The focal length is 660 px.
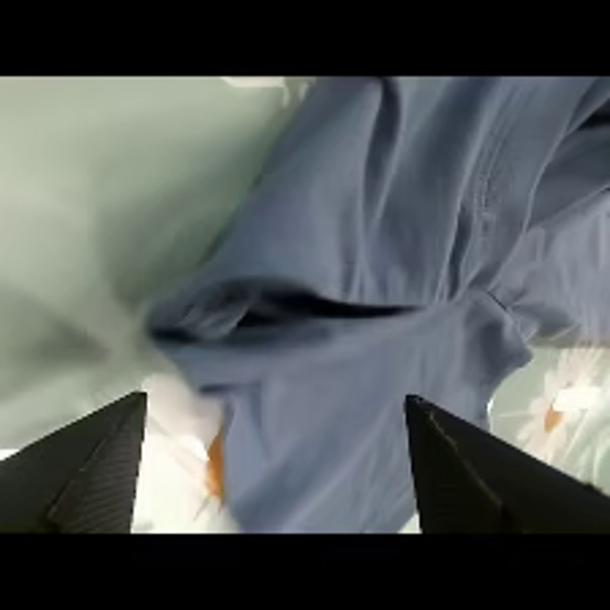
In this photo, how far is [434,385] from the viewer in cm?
30.7

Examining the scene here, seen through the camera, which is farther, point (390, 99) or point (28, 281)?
point (390, 99)

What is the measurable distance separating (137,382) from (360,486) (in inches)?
5.85

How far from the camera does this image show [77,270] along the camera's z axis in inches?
6.41

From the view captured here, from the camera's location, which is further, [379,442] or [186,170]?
[379,442]

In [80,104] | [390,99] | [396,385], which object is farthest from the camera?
[396,385]

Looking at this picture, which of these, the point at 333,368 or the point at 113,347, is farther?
the point at 333,368

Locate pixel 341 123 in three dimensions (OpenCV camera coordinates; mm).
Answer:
(17, -58, 196)

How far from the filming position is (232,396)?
0.22 meters

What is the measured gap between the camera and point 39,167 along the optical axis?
0.484ft

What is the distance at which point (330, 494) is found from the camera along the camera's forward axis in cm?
28.2

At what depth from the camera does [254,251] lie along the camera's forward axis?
18.9cm

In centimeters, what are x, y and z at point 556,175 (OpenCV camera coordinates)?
(13.1, -6.7, 31.4)

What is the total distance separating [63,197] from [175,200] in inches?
1.27

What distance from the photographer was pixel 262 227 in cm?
19.0

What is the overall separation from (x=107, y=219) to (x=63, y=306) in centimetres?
2.4

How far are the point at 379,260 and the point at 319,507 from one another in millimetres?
113

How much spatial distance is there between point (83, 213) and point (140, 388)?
5.5 centimetres

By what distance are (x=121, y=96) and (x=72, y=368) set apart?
0.07 m

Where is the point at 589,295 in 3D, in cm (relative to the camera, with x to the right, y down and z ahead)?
(18.6, -1.2, 39.8)

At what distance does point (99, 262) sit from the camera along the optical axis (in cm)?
16.7

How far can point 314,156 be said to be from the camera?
194mm

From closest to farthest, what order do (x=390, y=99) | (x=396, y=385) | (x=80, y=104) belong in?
(x=80, y=104)
(x=390, y=99)
(x=396, y=385)
